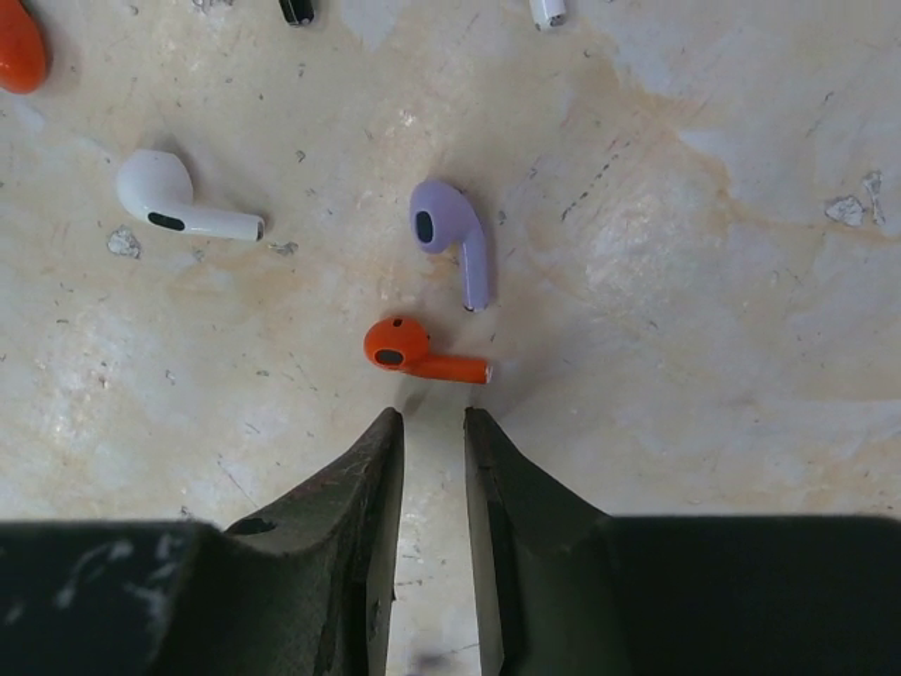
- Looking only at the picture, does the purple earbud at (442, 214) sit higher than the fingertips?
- Yes.
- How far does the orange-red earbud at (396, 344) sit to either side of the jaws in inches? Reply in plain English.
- Measured sideways from the fingers, the position of the orange-red earbud at (396, 344) is 0.4 inches left.
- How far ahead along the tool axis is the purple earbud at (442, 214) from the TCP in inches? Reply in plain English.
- Depth-wise, along the approach, the purple earbud at (442, 214) lies in front of the fingers by 0.5 inches.
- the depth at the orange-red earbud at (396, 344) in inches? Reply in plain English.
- Measured from the camera, the orange-red earbud at (396, 344) is 5.3 inches away.
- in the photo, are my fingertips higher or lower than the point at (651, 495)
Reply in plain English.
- In the photo, the fingertips appear higher than the point at (651, 495).
